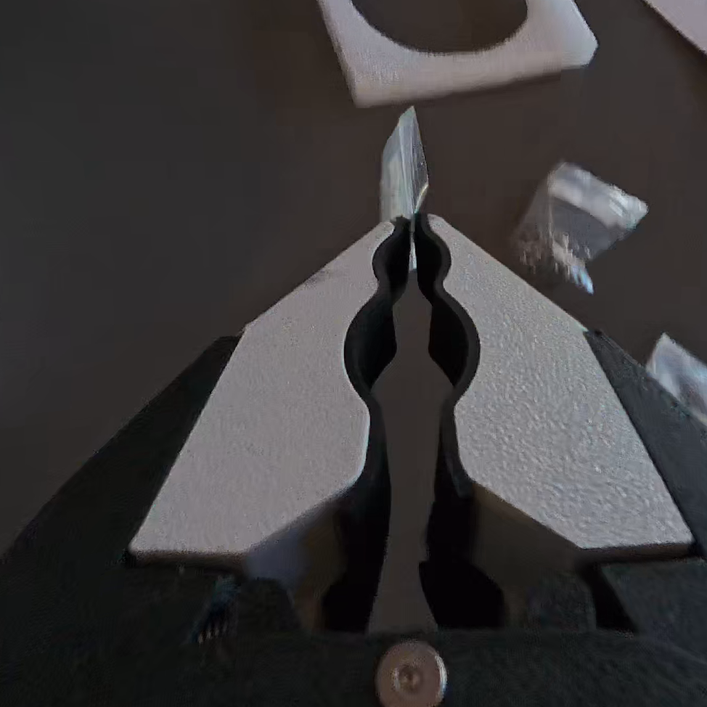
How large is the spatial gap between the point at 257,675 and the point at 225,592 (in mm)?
12

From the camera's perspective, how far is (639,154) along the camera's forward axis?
0.237m

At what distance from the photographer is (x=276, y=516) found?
2.86 inches

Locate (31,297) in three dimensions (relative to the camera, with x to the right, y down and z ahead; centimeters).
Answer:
(-11.5, -2.3, 22.7)

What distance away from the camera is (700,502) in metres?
0.068

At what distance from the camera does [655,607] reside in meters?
0.060

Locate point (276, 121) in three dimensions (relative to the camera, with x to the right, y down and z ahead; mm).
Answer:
(-32, -102, 248)

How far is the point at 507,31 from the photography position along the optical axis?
25.9 centimetres

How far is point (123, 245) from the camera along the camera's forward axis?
0.232m

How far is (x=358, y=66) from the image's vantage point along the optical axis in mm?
240

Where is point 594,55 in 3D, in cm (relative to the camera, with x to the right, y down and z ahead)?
(11.7, -14.5, 25.4)

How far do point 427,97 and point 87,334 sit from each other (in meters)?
0.168

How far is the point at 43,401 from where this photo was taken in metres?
0.216

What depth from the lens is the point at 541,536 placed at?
0.067 metres
